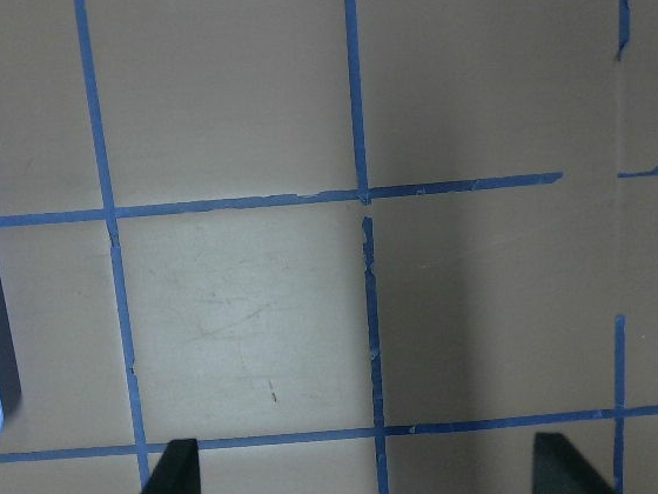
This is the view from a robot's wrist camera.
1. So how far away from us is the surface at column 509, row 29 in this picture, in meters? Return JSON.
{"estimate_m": 0.49}
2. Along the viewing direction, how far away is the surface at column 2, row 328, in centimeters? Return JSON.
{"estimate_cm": 52}
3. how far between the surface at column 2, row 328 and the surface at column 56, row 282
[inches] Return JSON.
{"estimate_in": 3}
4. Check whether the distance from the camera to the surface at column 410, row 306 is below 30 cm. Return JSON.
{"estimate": false}
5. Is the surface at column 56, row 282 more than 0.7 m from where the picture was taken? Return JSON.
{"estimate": false}
